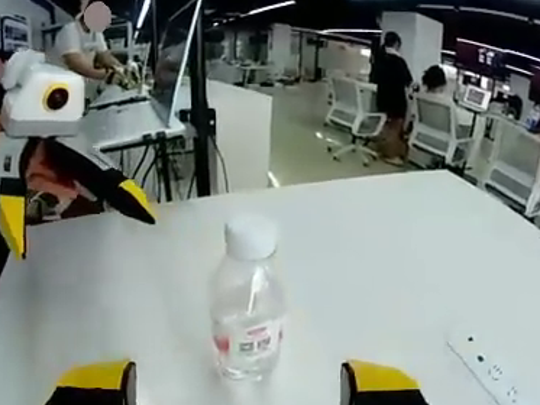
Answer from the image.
**If someone viewed this photo upside down, would the bottle at (246,294) look lower than the cap at (249,233) to them?**
no

**Claim one: the cap at (249,233) is bigger than the bottle at (246,294). Claim two: the bottle at (246,294) is bigger than the cap at (249,233). Which claim is false, claim one or claim two?**
claim one

